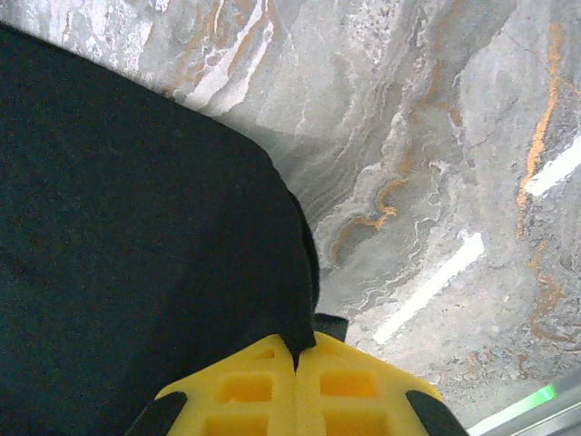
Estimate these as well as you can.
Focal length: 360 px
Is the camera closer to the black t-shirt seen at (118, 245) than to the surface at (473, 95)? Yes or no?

No.

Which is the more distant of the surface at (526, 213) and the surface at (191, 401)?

The surface at (526, 213) is further away.

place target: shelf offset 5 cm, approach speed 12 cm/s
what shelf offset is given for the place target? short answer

5 cm

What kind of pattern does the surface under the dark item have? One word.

marbled

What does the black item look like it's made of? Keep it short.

fabric, some kind of cloth

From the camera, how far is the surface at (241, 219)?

Close to 16.5 centimeters.

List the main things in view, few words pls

black cloth, yellow gripper fingers, grey veined surface

